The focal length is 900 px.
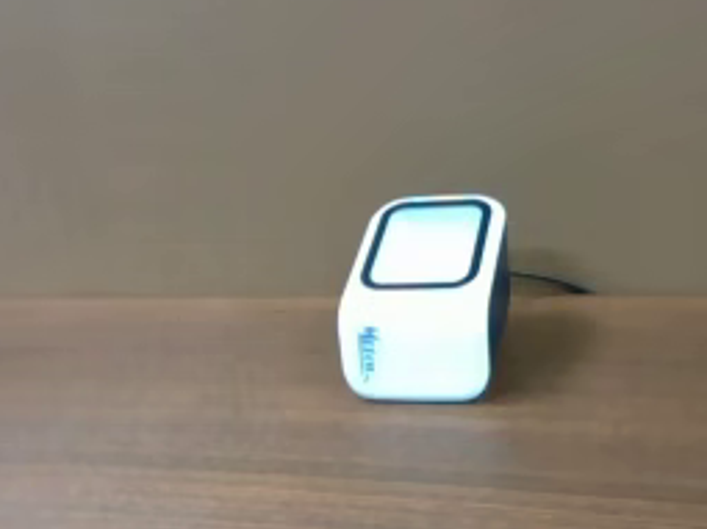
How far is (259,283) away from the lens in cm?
72.5

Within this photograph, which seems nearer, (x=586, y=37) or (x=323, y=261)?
(x=586, y=37)

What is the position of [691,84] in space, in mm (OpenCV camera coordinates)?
(212, -113, 549)

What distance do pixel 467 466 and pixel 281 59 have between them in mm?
328

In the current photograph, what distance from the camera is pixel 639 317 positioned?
22.78 inches

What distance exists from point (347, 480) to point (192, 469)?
0.299 feet

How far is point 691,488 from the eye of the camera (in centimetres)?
39.8

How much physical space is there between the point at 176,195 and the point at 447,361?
30.4 centimetres

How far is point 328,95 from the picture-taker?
2.099 ft

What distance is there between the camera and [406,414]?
512 mm

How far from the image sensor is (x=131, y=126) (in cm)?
70.7

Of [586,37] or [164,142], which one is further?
[164,142]

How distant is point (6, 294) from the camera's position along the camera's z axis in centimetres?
82.4

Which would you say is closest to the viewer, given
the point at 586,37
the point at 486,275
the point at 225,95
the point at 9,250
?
the point at 486,275

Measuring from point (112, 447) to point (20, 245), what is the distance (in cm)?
32.0

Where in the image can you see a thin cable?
[547,283]

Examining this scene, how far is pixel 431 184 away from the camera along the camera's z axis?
2.098 ft

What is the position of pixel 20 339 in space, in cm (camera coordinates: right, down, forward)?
(-25.4, 5.9, 72.4)
